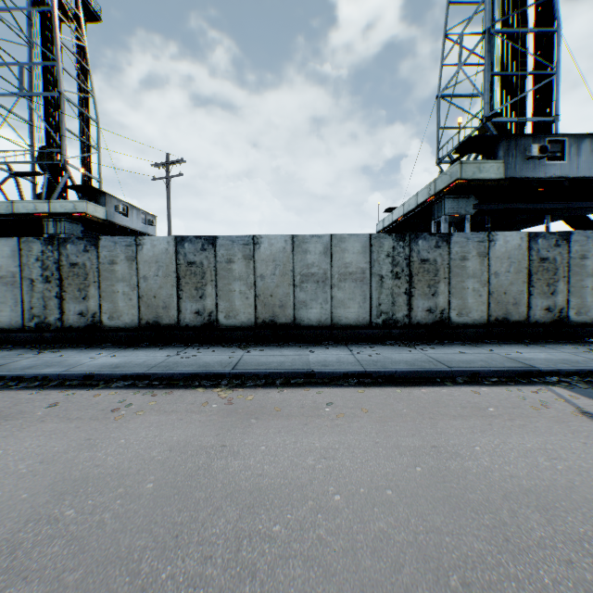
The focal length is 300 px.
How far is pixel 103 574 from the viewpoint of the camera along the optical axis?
2135 millimetres

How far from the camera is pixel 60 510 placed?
9.02 feet

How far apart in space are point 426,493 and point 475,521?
0.44m

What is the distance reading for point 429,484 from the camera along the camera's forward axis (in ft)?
10.0

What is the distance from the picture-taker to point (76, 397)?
18.2 feet

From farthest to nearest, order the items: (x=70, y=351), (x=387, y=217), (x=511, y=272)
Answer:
(x=387, y=217) → (x=511, y=272) → (x=70, y=351)

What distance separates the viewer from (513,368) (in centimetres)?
645

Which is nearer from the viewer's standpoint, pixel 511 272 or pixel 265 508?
pixel 265 508

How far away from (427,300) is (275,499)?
799cm

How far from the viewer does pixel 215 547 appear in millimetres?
2352

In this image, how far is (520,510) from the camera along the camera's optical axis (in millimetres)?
2688

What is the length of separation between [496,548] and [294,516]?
1.62 m

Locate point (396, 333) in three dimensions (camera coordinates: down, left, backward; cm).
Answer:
(115, -314, -934)

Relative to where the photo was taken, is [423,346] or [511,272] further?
[511,272]

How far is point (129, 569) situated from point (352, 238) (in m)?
8.58

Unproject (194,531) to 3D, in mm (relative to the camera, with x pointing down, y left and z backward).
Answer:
(1984, 865, -2504)

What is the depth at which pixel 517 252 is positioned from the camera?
9.25m

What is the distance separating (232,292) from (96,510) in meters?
6.95

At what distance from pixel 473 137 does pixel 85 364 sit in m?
16.1

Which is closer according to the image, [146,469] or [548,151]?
[146,469]

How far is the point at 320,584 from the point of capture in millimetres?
2051

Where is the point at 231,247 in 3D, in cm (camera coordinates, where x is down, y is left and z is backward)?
(-153, 205, -930)

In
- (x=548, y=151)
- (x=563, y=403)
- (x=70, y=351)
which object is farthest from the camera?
(x=548, y=151)
